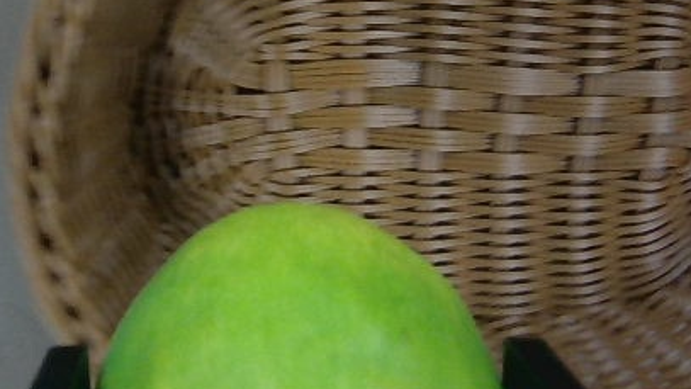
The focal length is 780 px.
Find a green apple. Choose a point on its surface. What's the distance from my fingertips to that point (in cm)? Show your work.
Where the fingertips would meet: at (294, 376), depth ~ 16.0 cm
Green apple: at (296, 354), depth ~ 14.0 cm
Forward = object depth - fingertip depth = 14.0 - 16.0 = -2.0 cm
Right of the fingertips ~ -0.1 cm
Down from the fingertips ~ -1.1 cm
Straight-line distance = sqrt(forward**2 + right**2 + down**2) = sqrt((-2.0)**2 + (-0.1)**2 + (-1.1)**2) = 2.3 cm
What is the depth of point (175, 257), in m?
0.172
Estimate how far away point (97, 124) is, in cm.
27.0
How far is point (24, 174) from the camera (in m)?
0.241
